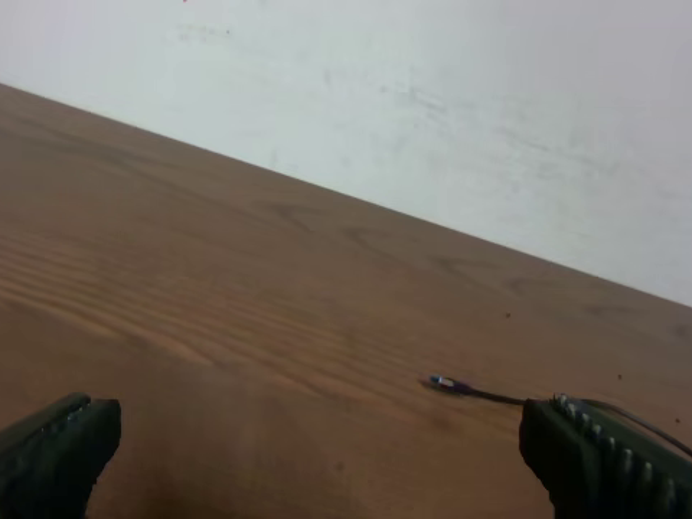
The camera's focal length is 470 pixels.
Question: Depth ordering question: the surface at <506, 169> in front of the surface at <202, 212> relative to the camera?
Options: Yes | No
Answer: No

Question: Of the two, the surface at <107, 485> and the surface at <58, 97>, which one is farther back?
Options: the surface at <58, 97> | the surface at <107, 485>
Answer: the surface at <58, 97>

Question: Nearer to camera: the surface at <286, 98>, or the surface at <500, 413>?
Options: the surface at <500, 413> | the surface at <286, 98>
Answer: the surface at <500, 413>

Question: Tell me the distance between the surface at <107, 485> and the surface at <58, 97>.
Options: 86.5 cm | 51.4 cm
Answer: 51.4 cm

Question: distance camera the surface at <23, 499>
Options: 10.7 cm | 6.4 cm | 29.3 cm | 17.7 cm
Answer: 6.4 cm

